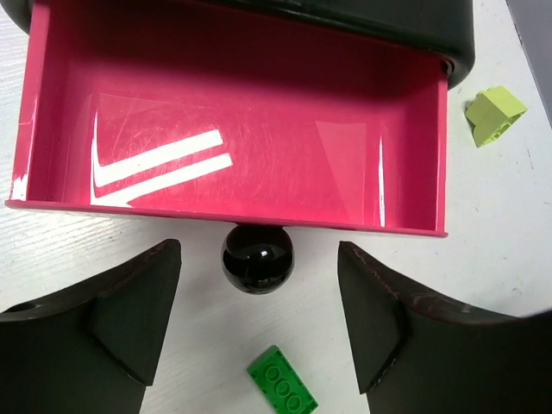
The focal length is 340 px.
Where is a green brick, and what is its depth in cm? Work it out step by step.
Position in the image: (282, 381)
Opposite edges: (266, 397), (297, 375)
Apparent size = √((297 - 266)² + (397 - 375)²) = 38 px
Actual size ≈ 3.1 cm
Distance from the camera = focal length · actual size / apparent size = 340 · 3.1 / 38 = 27.7 cm
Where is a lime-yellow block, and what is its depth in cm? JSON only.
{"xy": [493, 115], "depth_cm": 35.1}
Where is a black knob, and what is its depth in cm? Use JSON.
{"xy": [257, 257], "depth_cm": 13.2}
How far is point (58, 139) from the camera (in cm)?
12.7
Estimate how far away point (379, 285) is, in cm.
9.2
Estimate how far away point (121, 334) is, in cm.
9.3
